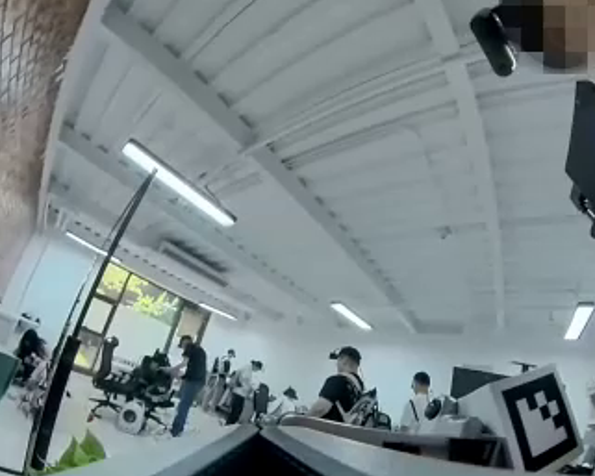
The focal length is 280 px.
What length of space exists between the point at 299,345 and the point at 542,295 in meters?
3.69

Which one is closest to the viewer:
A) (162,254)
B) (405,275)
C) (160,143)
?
(160,143)

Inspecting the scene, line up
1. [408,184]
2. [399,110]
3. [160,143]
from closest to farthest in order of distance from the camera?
1. [399,110]
2. [408,184]
3. [160,143]

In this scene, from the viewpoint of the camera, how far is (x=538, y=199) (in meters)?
1.91

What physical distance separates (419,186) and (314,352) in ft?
10.49

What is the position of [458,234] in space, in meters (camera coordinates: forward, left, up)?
(2.594, -1.601, 0.073)

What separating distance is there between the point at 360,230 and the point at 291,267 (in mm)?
1556

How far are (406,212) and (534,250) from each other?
1.44 metres

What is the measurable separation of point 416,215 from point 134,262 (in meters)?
4.54

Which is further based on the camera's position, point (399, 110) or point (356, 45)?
point (399, 110)

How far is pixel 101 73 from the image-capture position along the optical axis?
1910 mm

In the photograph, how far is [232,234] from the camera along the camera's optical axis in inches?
151.82

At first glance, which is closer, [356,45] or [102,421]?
[356,45]

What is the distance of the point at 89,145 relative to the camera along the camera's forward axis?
2.72m

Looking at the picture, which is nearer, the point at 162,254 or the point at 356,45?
the point at 356,45

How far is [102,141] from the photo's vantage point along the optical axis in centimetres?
270.2

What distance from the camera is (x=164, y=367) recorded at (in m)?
3.65

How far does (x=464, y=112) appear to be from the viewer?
1411mm

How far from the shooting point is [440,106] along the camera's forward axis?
1.64 metres

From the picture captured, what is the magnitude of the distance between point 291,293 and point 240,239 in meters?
1.31

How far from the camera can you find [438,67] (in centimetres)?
125.8

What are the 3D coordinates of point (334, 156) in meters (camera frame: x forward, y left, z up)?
(2.259, -0.299, 0.665)

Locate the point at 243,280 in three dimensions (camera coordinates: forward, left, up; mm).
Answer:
(4617, 911, -711)
